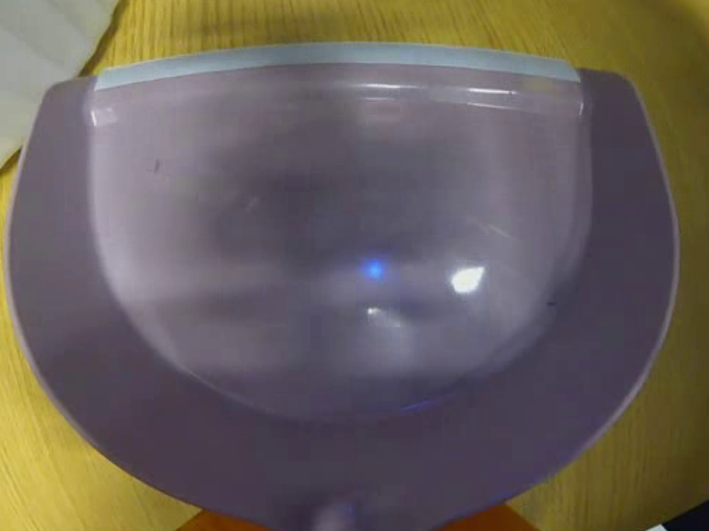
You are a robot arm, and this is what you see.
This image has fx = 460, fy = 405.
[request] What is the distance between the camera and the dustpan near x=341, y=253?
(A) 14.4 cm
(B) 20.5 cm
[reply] A
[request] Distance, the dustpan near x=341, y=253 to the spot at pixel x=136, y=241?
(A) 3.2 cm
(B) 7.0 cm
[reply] B
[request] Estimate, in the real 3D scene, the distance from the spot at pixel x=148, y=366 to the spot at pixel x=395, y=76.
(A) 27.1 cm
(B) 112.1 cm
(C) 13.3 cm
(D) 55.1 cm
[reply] C
